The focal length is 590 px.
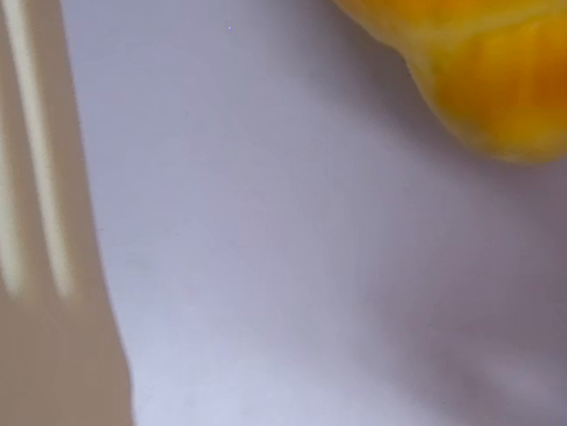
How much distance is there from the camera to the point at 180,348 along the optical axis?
0.151 m

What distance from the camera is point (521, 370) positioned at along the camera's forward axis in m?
0.135

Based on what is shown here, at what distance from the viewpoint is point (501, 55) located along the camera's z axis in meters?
0.098

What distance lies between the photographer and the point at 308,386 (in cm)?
14.6

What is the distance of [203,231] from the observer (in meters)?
0.147

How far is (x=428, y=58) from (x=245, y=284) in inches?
2.73

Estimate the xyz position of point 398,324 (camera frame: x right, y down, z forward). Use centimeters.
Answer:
(2.9, 2.6, 14.0)

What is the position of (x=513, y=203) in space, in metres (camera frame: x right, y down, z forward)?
(0.055, -0.002, 0.133)

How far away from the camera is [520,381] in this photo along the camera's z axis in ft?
0.445

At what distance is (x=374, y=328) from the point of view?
0.141 meters

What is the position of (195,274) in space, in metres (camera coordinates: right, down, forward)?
(-0.020, 0.015, 0.149)

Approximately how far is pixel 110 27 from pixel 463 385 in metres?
0.113

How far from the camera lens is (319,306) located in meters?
0.144

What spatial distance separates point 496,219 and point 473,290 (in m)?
0.017

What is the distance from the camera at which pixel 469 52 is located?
9.9 cm

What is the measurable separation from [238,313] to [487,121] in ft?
0.246

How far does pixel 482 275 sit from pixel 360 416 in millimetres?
45
